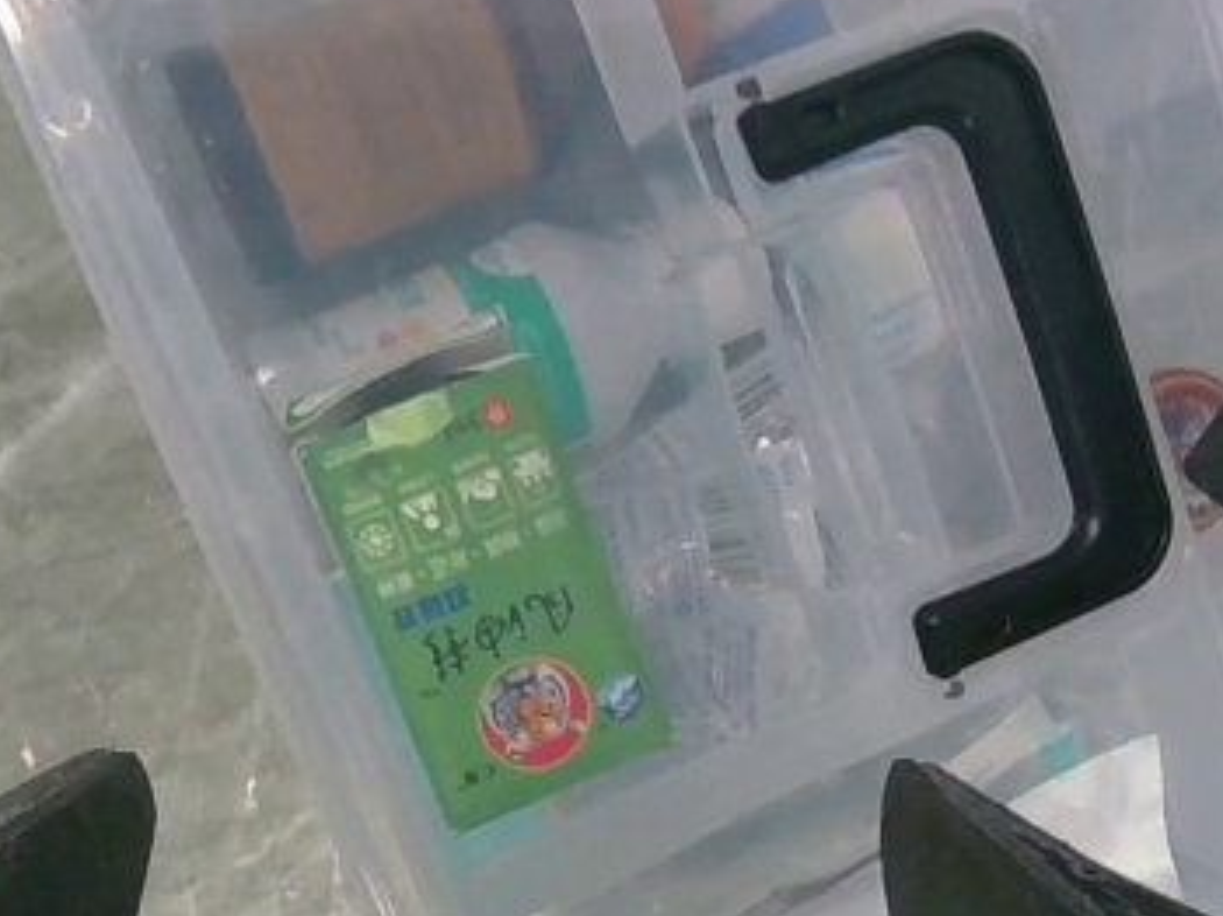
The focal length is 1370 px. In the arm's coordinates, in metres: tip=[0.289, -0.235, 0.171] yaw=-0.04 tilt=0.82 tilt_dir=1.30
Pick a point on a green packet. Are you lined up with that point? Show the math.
Green packet: at (456, 519)
Where the gripper would land, going straight down: (520, 747)
Error right in the picture: about -0.008 m
Error up in the picture: about 0.030 m
Picture right, in the arm's axes = (cos(yaw), sin(yaw)) = (cos(-0.04), sin(-0.04)) = (0.999, -0.040)
Picture up, in the arm's axes = (-sin(yaw), cos(yaw)) = (0.040, 0.999)
Move = error right * picture right + error up * picture up = -0.008 * (0.999, -0.040) + 0.030 * (0.040, 0.999) = (-0.007, 0.030) m
Goal = tip + move = (0.289, -0.235) + (-0.007, 0.030) = (0.282, -0.205) m
Length of the move = sqrt((-0.007)^2 + 0.030^2) = 0.031 m
Lined up (within 0.02 m)? 0.031 >= 0.02, so no
